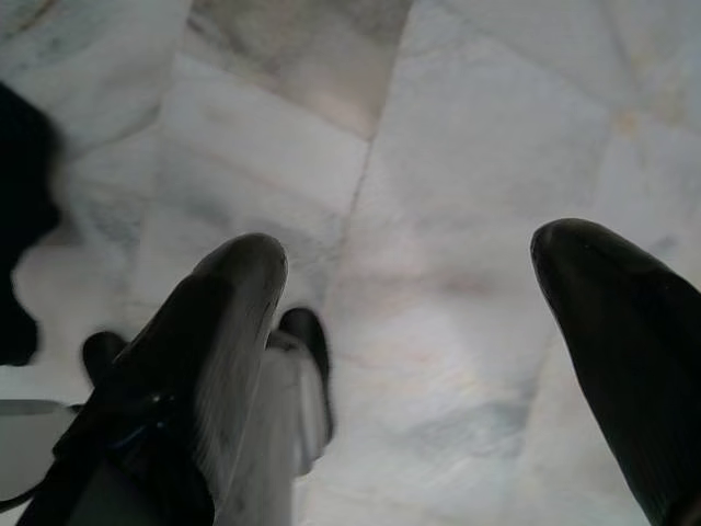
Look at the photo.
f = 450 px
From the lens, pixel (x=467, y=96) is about twenty-five inches away.
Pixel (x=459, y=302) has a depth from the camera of twenty-five inches.
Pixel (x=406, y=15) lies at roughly twenty-five inches from the camera.
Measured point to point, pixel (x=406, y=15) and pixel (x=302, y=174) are eleven inches apart.
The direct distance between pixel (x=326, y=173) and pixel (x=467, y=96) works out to nine inches.
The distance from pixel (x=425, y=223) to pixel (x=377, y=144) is five inches.
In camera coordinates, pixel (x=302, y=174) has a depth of twenty-five inches.
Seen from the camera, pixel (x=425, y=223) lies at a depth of twenty-five inches.
